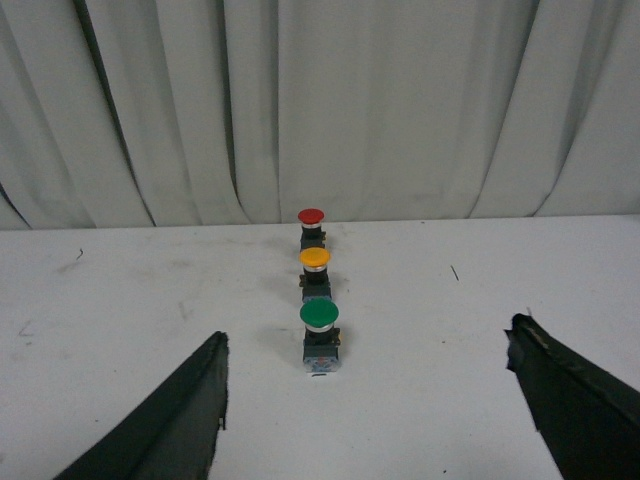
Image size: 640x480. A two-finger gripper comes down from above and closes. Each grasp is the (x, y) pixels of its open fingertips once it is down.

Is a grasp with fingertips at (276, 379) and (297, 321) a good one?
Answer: No

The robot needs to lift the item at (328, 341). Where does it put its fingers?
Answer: [[291, 334], [348, 331]]

